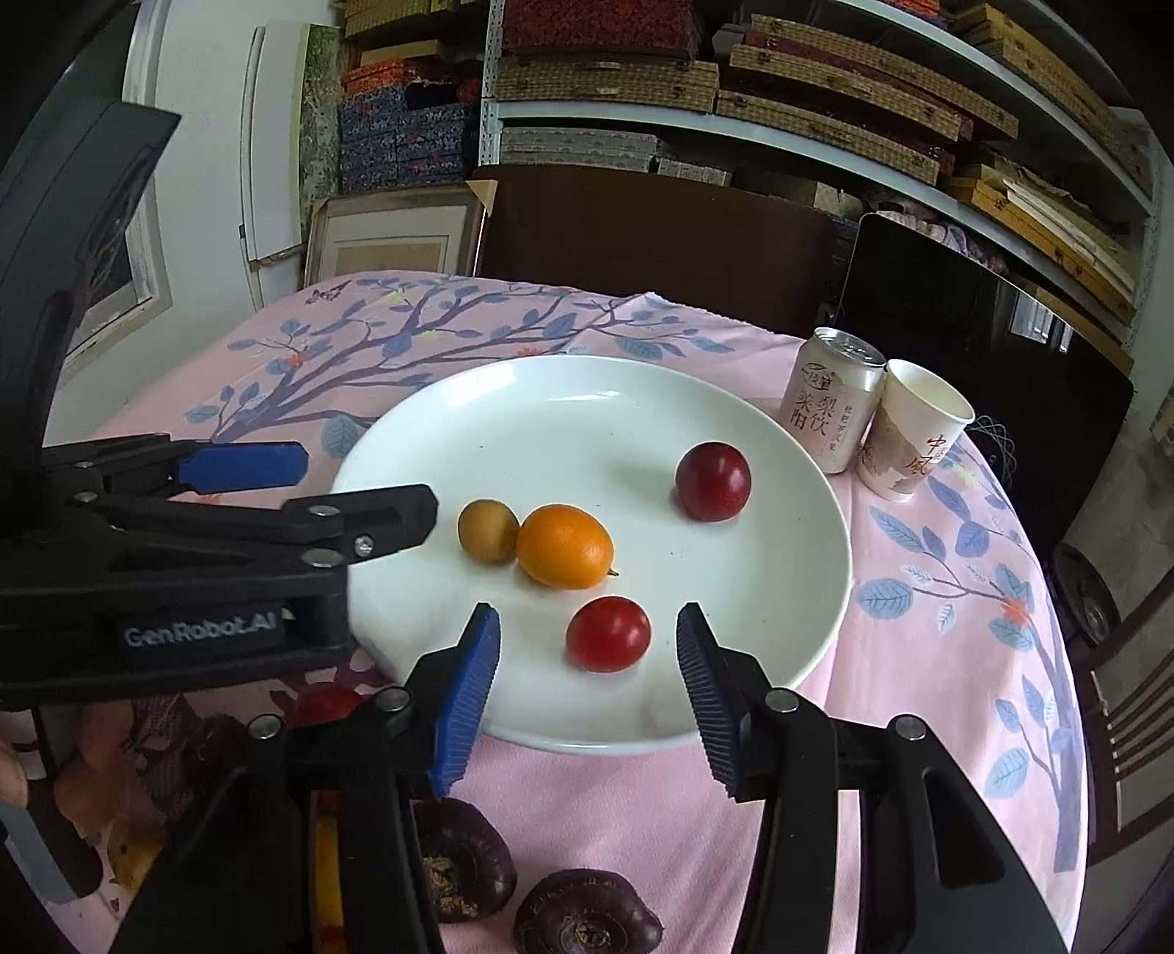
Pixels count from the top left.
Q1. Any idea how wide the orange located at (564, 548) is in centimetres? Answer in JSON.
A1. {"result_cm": 4.1}

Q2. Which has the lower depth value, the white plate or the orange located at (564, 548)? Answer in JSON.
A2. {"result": "orange"}

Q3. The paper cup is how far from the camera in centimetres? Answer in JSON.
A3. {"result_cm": 22.0}

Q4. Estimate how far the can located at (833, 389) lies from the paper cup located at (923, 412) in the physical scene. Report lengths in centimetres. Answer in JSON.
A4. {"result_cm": 6.2}

